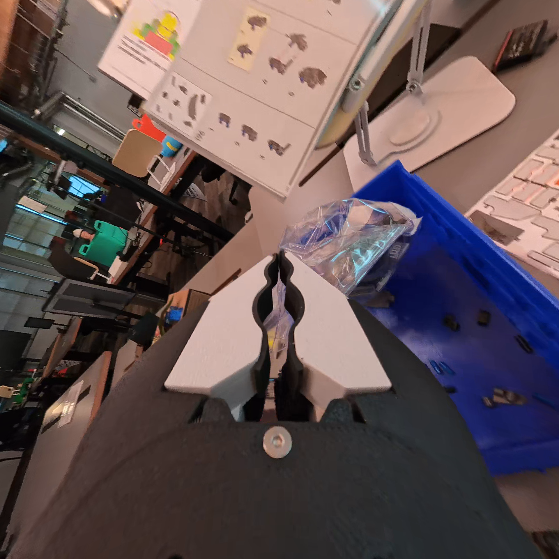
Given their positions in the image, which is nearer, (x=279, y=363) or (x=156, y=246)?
(x=279, y=363)

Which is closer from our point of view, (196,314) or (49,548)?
(49,548)

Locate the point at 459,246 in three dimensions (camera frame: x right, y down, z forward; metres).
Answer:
(0.193, -0.036, 0.251)

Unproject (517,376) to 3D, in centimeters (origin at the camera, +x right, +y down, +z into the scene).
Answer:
(22.8, 9.3, 22.5)

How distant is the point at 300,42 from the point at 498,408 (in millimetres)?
422

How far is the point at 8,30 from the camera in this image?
4.217 metres

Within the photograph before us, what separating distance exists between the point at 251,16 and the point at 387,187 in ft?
0.799

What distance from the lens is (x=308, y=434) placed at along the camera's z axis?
0.050 meters

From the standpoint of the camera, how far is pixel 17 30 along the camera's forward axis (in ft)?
14.533

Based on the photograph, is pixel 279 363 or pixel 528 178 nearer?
pixel 528 178

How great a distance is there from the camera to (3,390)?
432.8 cm

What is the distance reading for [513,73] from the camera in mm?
323

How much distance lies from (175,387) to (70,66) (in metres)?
8.017

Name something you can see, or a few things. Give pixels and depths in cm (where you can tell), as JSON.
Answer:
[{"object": "instruction booklet", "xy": [242, 90], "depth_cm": 27.0}, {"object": "clear plastic bag", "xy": [348, 242]}, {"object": "white stand", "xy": [423, 121], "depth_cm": 38.1}, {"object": "blue bin", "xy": [484, 302], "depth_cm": 26.0}]

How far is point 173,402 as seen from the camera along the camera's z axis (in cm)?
6.0

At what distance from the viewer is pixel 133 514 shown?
0.132ft

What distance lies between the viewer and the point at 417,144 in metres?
0.379

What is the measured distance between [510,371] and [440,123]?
1.193ft
